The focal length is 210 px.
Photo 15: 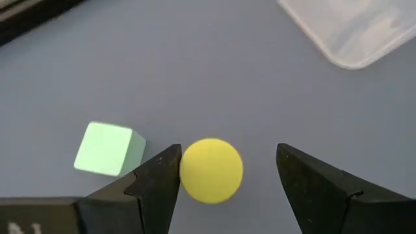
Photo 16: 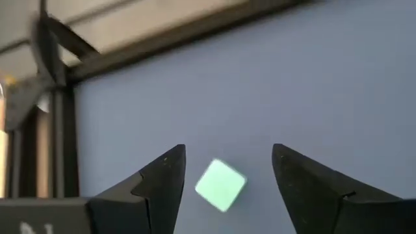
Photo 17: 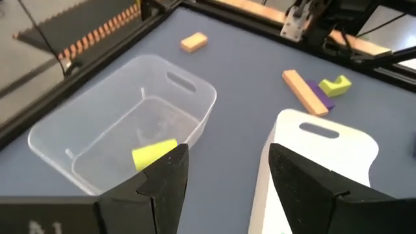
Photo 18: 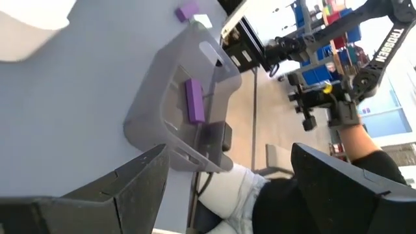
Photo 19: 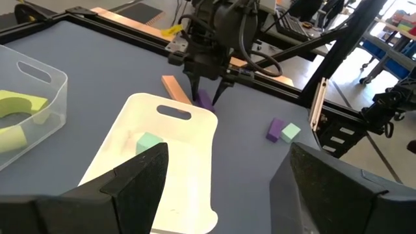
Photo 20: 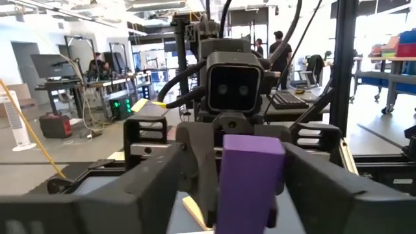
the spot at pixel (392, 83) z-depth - 344.3 cm.
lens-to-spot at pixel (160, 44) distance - 530.3 cm.
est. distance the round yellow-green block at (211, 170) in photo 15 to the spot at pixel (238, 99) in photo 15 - 8.0 cm.
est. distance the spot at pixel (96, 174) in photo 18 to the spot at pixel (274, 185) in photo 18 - 61.4 cm.
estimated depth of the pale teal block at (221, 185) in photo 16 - 16.2 cm.
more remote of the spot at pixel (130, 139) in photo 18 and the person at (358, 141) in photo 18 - The person at (358, 141) in photo 18.
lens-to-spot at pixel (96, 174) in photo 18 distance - 22.0 cm.
